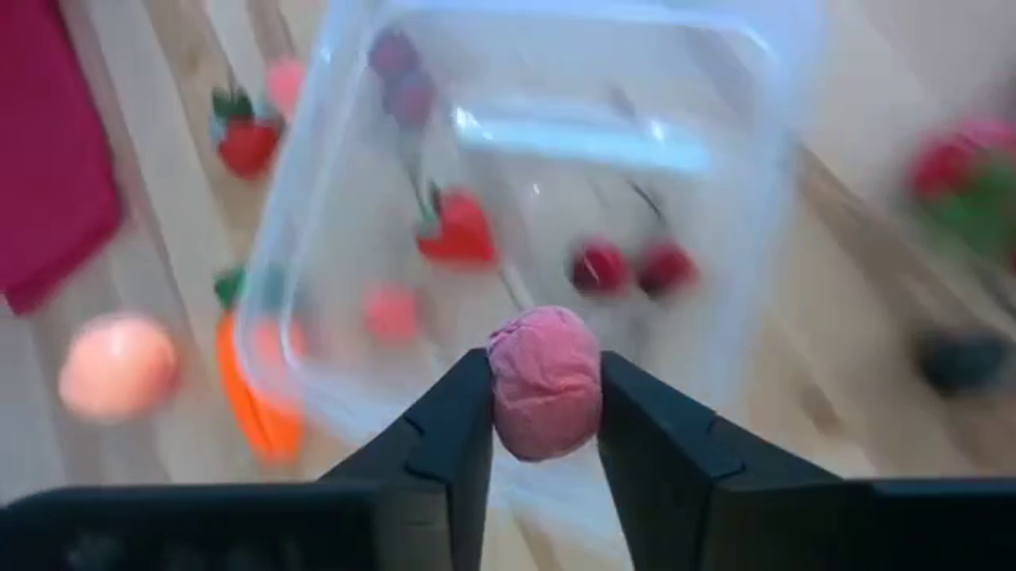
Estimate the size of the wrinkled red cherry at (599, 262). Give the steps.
True size ≈ 2.3 cm
Opposite edges: (599, 240), (599, 294)
Size in the image = 294 − 240 = 54 px
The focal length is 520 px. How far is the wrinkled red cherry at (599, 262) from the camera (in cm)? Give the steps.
Distance from the camera = focal length × true size ÷ size in the image = 520 × 2.3 ÷ 54 = 22.1 cm
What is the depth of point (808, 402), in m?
0.186
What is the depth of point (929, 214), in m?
0.181
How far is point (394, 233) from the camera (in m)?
0.253
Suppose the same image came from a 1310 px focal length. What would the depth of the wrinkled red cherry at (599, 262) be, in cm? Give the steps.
Distance from the camera = focal length × true size ÷ size in the image = 1310 × 2.3 ÷ 54 = 55.8 cm
